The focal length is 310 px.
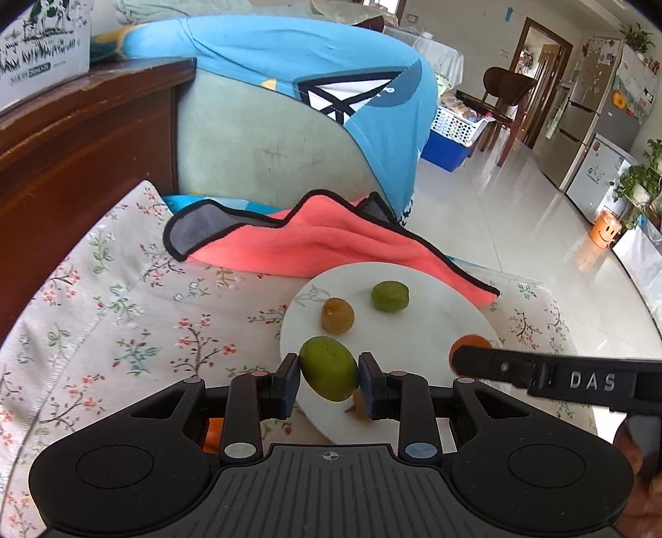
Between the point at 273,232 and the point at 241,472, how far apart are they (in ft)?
0.82

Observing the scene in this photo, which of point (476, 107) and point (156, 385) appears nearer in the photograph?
point (156, 385)

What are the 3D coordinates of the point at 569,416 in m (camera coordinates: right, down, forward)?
(0.257, 0.140, 0.237)

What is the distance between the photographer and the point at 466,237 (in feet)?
3.67

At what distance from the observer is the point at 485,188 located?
1594mm

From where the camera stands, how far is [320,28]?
244 millimetres

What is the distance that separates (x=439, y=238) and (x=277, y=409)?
1062 millimetres

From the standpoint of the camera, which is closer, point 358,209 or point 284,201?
point 358,209

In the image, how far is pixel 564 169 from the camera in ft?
7.18

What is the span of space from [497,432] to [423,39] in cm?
249.9

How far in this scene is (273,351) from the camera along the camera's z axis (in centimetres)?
23.5

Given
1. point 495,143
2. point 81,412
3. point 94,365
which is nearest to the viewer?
point 81,412

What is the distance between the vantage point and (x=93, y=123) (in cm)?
18.5

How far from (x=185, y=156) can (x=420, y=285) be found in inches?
13.68

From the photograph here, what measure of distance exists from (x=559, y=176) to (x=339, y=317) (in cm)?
319.1

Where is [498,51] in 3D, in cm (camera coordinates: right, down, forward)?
(230.0, -324.6, 285.9)

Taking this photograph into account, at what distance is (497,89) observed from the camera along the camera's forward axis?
192.2 centimetres

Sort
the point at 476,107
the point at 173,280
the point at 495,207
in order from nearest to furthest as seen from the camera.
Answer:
the point at 173,280, the point at 495,207, the point at 476,107

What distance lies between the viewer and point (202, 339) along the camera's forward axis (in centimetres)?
22.7

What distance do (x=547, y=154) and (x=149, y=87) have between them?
3611 millimetres

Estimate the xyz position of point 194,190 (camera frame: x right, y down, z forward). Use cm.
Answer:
(-19.8, -13.9, 39.9)

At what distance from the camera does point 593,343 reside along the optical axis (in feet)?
2.88

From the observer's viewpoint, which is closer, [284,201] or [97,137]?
[97,137]
